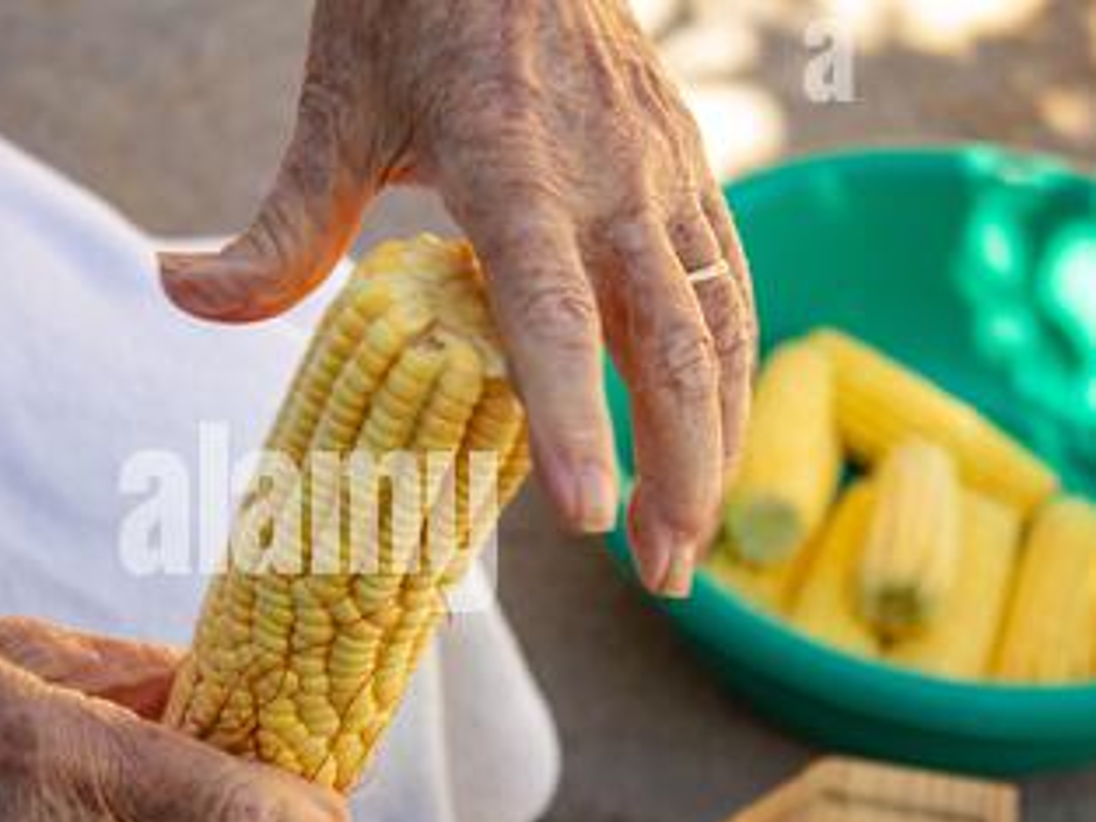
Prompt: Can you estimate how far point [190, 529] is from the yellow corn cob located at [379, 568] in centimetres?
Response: About 23.5 cm.

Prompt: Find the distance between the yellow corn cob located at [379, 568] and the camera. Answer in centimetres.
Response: About 72.2 cm.

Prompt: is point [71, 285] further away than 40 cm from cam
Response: Yep.

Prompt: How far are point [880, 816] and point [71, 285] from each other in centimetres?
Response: About 29.7 cm.

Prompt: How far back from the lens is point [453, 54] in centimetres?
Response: About 75.9 cm.

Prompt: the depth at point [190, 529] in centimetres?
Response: About 95.1 cm.

